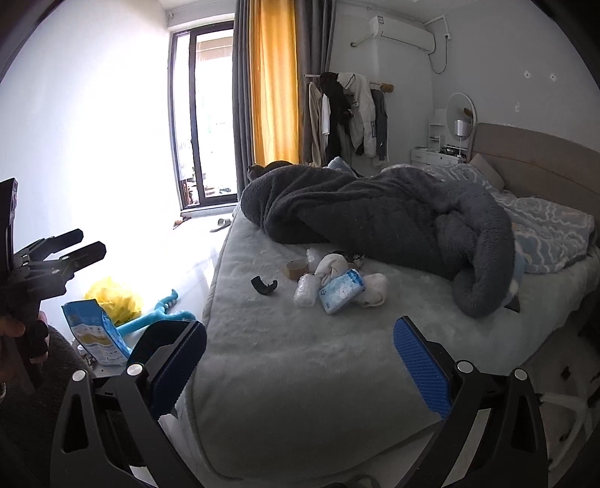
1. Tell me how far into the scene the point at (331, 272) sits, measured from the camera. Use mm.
approx. 398 mm
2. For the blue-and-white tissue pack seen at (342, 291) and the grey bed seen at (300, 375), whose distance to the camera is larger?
the blue-and-white tissue pack
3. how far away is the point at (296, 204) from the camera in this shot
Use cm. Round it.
approx. 55 cm
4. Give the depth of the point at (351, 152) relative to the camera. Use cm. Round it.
approx. 226 cm
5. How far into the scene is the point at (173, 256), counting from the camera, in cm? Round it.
approx. 153 cm
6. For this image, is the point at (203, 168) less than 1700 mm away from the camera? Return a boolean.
false
